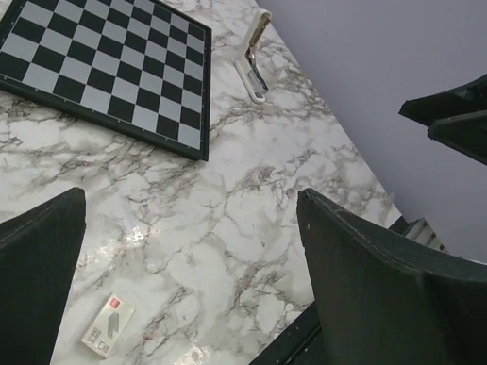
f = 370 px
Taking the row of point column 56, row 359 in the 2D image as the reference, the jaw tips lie above it.
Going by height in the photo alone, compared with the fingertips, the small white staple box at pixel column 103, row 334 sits lower.
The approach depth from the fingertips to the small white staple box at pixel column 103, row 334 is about 11mm.
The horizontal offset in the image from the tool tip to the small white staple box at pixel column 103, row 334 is 95mm left.
